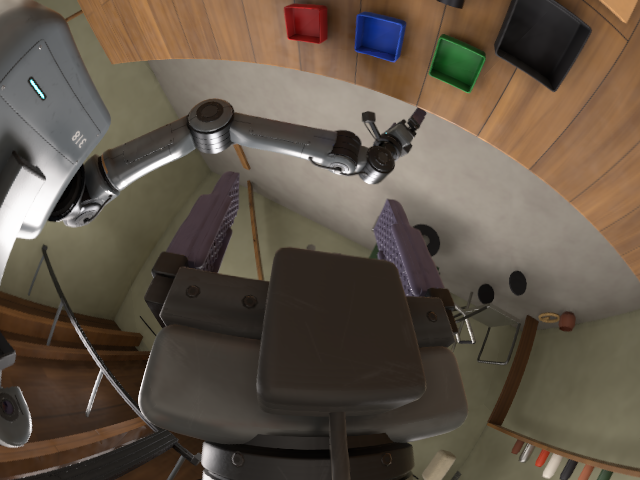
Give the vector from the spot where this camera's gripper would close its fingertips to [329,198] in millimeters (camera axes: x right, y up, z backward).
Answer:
(110, 431, -2487)

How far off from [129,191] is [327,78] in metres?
2.89

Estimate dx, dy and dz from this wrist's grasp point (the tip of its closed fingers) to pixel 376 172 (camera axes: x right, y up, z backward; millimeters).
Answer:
(122, 114, -321)

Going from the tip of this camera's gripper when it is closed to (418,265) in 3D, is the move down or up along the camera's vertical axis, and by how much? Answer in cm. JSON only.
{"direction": "down", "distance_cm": 3.7}

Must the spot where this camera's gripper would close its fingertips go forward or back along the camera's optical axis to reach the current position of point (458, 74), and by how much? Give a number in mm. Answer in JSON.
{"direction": "forward", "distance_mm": 148}

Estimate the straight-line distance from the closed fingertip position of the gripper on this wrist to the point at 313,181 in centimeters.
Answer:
241.8

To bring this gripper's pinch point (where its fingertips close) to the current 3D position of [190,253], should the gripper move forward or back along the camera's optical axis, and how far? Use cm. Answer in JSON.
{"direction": "back", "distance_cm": 6.9}

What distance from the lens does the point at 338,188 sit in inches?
93.26

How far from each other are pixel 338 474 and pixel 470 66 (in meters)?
0.48

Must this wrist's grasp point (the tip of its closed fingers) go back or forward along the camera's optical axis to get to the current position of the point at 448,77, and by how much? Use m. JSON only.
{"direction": "forward", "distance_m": 0.162}

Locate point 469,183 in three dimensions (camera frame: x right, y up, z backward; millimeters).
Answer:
(1003, 379, -1390)

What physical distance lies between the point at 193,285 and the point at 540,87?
502mm

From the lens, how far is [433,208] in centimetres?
183.3

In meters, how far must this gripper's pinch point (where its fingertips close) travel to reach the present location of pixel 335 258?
0.10

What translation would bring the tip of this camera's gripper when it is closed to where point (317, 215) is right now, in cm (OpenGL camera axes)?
(-2.8, 30.1, -305.8)

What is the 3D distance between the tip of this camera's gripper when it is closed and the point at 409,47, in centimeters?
38.7

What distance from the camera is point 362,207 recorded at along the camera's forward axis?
2.44 metres

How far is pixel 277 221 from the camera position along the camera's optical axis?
347.6 cm

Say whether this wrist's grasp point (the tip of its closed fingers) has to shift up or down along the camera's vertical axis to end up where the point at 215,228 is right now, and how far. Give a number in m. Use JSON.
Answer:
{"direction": "down", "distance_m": 0.019}

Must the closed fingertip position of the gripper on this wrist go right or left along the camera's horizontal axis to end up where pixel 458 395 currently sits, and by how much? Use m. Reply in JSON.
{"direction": "right", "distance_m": 0.047}
